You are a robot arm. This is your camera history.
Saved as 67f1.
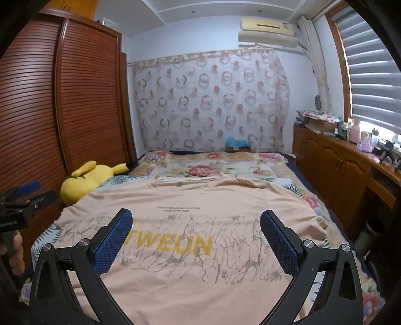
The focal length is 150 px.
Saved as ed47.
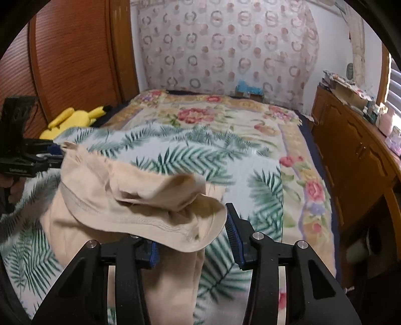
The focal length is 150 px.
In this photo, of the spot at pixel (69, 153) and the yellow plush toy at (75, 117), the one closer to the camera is the spot at pixel (69, 153).
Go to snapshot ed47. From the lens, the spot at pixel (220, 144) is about 0.69m away.
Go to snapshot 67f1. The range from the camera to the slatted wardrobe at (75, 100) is 0.73m.
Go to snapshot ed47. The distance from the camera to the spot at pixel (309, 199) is 0.47m.
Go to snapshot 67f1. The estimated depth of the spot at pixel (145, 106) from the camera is 2.16m.
